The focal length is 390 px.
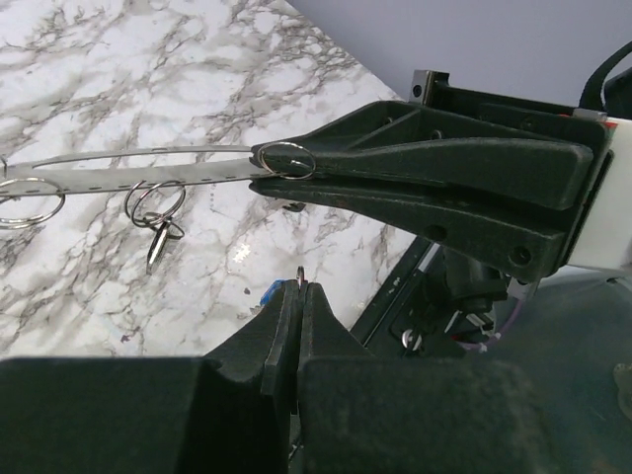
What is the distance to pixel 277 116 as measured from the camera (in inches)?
24.18

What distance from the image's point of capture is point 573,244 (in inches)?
6.03

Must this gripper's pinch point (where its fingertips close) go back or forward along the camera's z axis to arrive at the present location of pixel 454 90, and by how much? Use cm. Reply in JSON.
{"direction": "forward", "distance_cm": 3.5}

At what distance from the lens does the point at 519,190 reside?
140 millimetres

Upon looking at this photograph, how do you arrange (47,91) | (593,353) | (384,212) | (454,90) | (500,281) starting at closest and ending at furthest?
(384,212)
(454,90)
(500,281)
(47,91)
(593,353)

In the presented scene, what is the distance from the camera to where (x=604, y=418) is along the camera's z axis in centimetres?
59.3

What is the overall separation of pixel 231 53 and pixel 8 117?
32.7cm

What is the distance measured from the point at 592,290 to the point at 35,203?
2.846 ft

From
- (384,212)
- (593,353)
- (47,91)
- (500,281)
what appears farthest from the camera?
(593,353)

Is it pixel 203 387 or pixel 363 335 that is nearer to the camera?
pixel 203 387

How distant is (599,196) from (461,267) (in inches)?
13.00

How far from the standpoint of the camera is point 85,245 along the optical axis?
470 mm

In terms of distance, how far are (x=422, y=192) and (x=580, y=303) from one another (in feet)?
2.141

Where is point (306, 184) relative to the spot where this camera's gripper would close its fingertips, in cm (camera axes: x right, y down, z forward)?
(0.1, -4.3, 1.2)

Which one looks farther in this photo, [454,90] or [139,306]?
[139,306]

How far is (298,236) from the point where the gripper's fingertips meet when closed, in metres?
0.406

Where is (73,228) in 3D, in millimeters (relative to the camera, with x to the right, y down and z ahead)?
(-303, -16, 473)

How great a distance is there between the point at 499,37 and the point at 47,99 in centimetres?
65.1

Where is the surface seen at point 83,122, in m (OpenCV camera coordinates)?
(-0.322, -0.162, 0.522)

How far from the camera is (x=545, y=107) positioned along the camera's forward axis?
15.1 centimetres

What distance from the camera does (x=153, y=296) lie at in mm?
473

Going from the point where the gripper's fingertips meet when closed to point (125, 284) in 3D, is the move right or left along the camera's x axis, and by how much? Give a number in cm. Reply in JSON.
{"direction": "left", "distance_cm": 22.9}

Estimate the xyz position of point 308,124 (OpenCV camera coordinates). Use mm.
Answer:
(-17, -189, 625)

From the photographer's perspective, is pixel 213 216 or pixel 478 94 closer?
pixel 478 94

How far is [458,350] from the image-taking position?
1.842ft

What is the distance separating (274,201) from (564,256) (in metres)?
0.443

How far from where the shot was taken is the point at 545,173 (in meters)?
0.134
